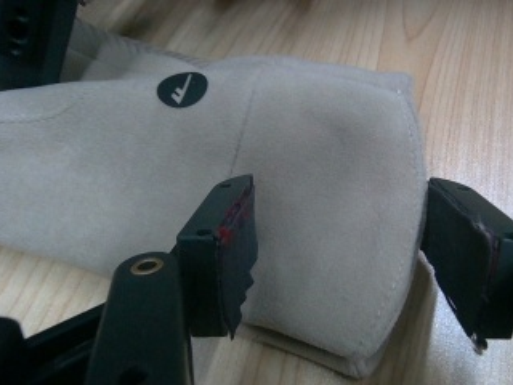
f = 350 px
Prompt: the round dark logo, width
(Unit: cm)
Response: 1.7

